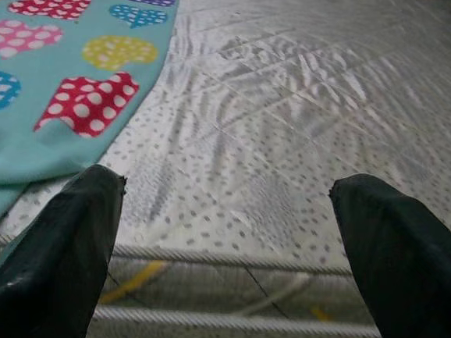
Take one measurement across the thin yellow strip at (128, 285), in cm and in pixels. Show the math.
Actual span ≈ 7.1 cm
Opposite edges: (104, 303), (163, 261)
Span in the image = √((163 − 104)² + (303 − 261)²) = 72 px
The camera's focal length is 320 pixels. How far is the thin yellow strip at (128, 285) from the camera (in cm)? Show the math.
Distance from the camera = focal length × actual span / span in the image = 320 × 7.1 / 72 = 31.6 cm
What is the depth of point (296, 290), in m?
0.318
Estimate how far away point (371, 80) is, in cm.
66.2
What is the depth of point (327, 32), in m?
0.829
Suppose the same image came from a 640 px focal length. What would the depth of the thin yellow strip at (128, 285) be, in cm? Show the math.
Distance from the camera = focal length × actual span / span in the image = 640 × 7.1 / 72 = 63.1 cm
